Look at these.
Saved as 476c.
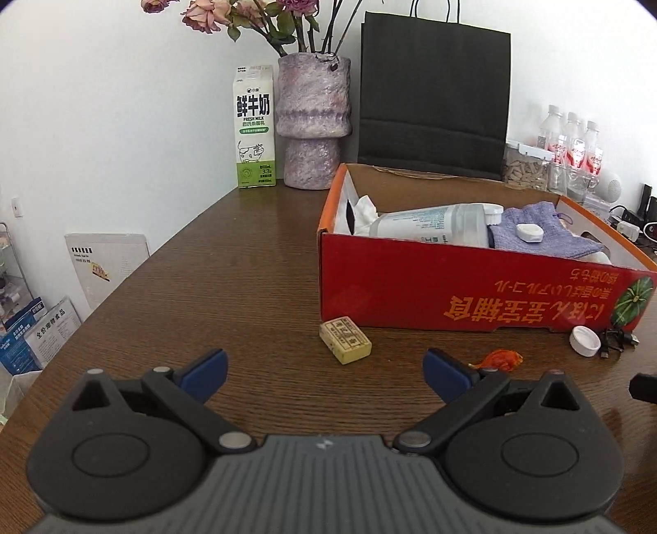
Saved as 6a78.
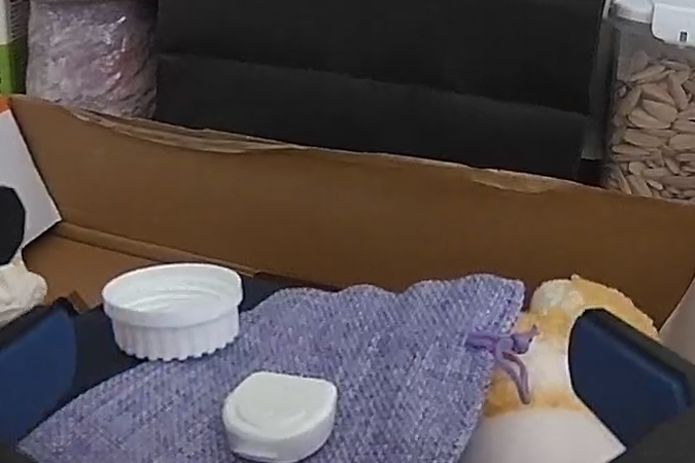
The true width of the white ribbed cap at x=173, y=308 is 38 millimeters.
